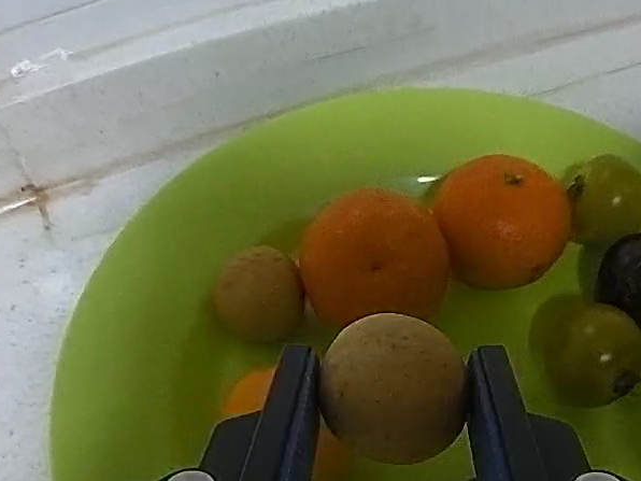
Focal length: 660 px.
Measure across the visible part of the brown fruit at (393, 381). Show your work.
Actual size ≈ 2.6 cm
Endpoints: (393, 314), (393, 464)
Size in the image = 464 − 314 = 150 px
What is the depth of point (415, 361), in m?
0.106
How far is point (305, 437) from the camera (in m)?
0.095
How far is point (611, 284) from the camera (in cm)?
17.8
